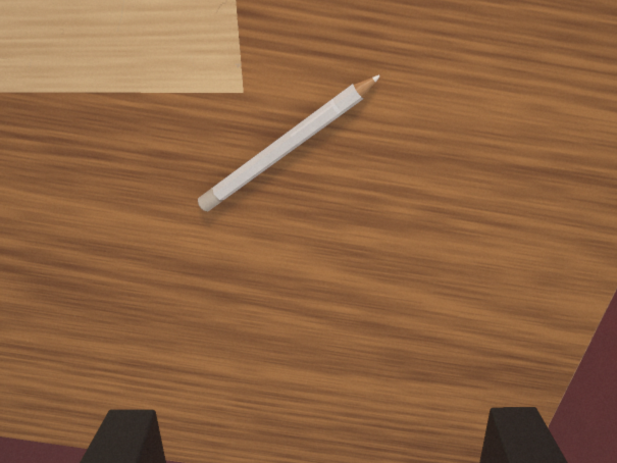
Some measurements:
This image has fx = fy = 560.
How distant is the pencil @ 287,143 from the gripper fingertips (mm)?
201
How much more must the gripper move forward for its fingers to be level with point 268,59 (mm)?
209
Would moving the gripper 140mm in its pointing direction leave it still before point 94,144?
yes
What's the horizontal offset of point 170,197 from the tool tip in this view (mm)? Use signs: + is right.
-89
